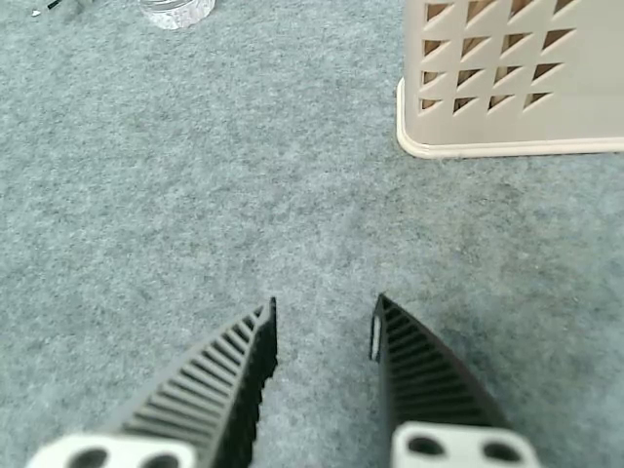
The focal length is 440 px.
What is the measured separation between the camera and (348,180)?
21.5 cm

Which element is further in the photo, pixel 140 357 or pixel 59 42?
pixel 59 42

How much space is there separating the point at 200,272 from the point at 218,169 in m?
0.06

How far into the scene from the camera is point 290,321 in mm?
188

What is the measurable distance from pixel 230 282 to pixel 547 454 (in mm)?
138

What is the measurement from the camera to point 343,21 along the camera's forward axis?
0.928ft

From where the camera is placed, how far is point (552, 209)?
0.640ft

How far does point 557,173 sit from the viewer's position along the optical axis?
0.20 m

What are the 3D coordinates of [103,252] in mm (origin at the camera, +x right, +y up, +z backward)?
(-94, -11, -210)

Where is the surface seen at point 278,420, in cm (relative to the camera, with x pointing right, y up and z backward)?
(-0.9, -7.3, -17.0)

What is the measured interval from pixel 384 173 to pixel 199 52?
15.6 cm

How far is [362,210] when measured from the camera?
0.21m

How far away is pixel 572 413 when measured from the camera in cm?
16.2

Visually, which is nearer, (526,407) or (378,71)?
(526,407)

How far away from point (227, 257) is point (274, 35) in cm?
16.0

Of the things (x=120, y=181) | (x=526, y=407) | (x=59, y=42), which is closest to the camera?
(x=526, y=407)

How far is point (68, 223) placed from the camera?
221mm

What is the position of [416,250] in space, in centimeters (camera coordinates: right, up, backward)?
(5.0, -1.0, -19.5)

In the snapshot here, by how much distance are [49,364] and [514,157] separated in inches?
8.99

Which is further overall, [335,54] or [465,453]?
[335,54]

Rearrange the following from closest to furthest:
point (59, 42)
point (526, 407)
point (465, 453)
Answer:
point (465, 453)
point (526, 407)
point (59, 42)

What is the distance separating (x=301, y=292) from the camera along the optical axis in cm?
19.1

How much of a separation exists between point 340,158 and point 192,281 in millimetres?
93
